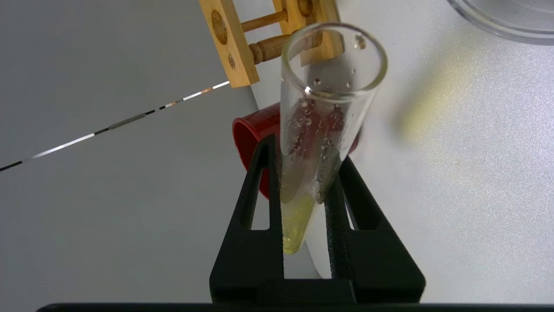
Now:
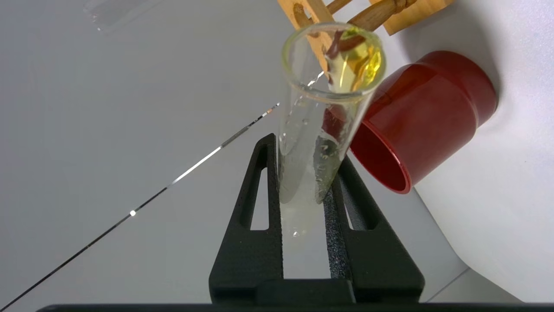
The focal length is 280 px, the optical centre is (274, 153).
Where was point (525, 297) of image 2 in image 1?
hidden
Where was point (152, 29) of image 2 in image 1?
out of view
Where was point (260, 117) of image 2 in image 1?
[162, 107]
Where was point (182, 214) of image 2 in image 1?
[40, 195]
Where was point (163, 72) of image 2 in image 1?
[52, 28]
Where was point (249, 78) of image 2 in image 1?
[157, 65]
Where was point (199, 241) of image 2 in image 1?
[55, 229]
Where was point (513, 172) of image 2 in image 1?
hidden
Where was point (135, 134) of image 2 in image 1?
out of view
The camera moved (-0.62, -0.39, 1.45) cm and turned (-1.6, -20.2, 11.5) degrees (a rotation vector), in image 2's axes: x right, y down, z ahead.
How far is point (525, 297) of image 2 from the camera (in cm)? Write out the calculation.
Match in image 1: hidden, so can't triangulate
Estimated depth: about 35.5 cm
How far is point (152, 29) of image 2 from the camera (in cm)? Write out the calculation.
Match in image 1: out of view, so can't triangulate
Estimated depth: about 36.1 cm
